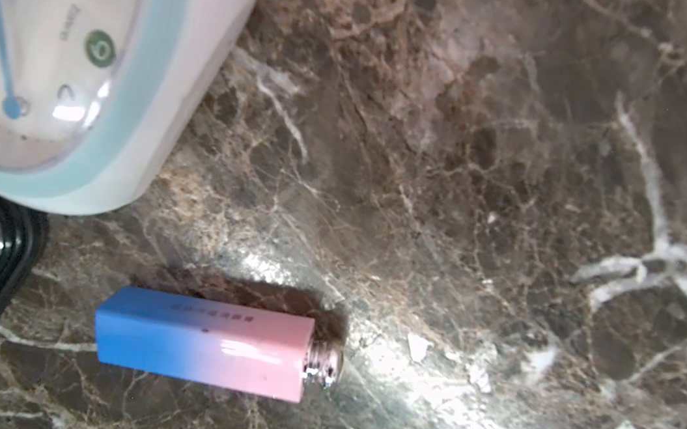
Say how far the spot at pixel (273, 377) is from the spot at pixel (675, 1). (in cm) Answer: roughly 14.4 cm
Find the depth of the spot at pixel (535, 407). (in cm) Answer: That's 14.8 cm.
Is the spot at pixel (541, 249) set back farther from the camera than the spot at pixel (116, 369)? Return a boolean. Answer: false
